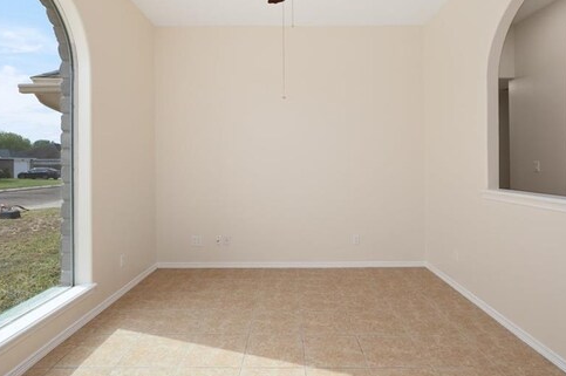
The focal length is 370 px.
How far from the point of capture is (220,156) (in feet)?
15.0

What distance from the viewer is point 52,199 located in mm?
2911

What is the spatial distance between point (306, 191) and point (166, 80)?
2.20 m

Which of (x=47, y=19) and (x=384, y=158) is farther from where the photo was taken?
(x=384, y=158)

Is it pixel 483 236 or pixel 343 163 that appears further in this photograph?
pixel 343 163

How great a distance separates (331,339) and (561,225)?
1684 millimetres

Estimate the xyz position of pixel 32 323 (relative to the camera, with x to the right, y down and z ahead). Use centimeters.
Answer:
(-157, 85, 242)

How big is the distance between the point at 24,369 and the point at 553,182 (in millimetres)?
4688

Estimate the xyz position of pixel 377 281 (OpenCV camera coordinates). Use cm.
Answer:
(102, 100, 404)

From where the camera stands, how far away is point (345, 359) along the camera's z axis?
2.47 meters

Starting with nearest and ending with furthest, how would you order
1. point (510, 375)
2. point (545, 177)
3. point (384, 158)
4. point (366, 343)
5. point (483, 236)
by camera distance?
point (510, 375) < point (366, 343) < point (483, 236) < point (545, 177) < point (384, 158)

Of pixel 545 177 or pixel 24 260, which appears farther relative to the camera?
pixel 545 177

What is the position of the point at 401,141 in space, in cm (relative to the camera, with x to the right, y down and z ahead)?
(147, -59, 454)

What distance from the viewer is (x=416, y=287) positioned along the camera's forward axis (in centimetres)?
383

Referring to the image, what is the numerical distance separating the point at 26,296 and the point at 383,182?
366cm

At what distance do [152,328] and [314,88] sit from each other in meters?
3.11

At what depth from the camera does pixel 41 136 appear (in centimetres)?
279

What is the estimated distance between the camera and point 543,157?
388cm

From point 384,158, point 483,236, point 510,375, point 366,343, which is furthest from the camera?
point 384,158

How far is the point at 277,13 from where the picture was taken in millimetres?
4076

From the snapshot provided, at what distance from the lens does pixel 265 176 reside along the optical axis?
15.0 feet

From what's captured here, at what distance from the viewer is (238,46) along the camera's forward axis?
4.48 meters

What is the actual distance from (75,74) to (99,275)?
1.70m
